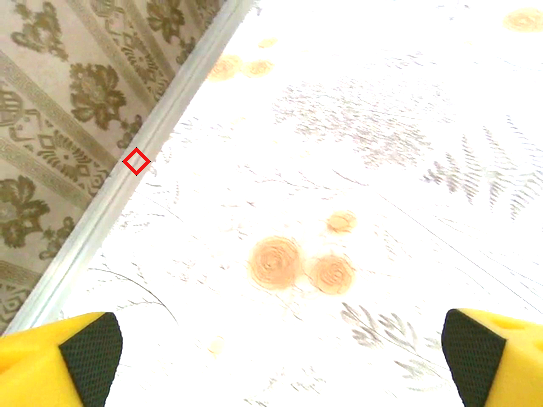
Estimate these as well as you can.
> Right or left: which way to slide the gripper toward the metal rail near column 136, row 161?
left
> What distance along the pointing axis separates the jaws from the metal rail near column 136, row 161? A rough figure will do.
23 cm
